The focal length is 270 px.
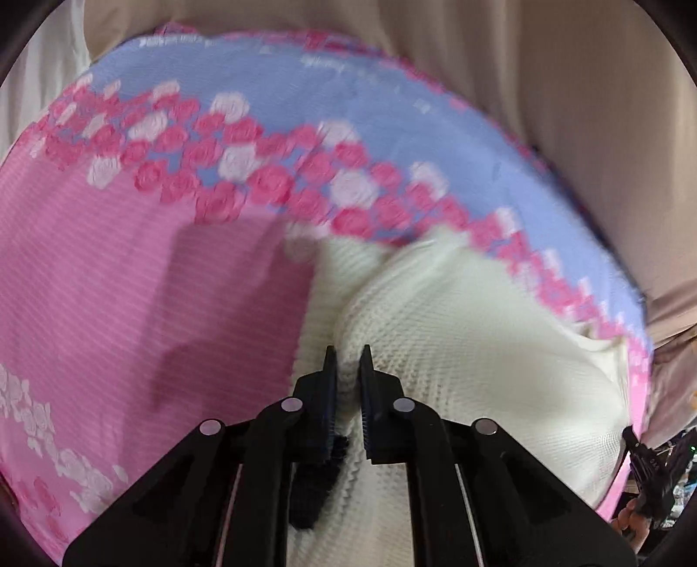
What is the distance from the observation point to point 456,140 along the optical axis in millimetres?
251

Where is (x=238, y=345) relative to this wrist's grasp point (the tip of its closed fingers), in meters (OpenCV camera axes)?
(-0.059, -0.002, 0.005)

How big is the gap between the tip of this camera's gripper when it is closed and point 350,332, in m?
0.02

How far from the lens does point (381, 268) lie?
0.522 feet

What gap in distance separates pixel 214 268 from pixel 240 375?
2.49 inches

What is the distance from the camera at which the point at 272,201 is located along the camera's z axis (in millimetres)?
166

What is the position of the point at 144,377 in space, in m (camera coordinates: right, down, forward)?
(-0.113, 0.051, 0.112)

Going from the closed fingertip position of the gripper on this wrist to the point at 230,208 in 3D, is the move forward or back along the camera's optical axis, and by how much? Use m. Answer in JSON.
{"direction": "forward", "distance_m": 0.025}

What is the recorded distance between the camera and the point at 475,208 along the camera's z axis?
228 millimetres

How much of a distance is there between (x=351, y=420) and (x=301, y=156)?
177 mm

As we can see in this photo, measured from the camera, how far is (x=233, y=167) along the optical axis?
0.539 feet

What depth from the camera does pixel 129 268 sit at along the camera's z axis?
0.407 feet

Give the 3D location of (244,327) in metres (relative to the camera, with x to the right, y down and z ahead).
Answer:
(-0.057, 0.023, 0.140)

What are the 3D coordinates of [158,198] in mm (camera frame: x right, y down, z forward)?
(-127, -59, 141)

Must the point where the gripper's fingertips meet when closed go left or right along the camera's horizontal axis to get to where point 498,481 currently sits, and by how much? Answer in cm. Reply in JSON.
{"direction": "right", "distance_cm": 3.8}

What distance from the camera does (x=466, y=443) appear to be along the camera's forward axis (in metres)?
0.07

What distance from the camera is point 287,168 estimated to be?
177 mm

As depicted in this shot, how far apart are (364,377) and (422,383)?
51 millimetres

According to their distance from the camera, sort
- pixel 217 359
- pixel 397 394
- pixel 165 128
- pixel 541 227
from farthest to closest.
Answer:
1. pixel 541 227
2. pixel 165 128
3. pixel 217 359
4. pixel 397 394

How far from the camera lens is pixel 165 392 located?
114 millimetres

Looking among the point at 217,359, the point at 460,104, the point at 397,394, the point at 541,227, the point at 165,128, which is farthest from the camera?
the point at 460,104

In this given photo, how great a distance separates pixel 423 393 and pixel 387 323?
4.2cm

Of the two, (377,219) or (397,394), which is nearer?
(397,394)

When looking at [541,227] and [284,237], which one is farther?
[541,227]

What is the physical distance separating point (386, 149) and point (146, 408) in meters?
0.26

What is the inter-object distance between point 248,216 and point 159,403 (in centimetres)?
12.6

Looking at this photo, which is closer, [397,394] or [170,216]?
[397,394]
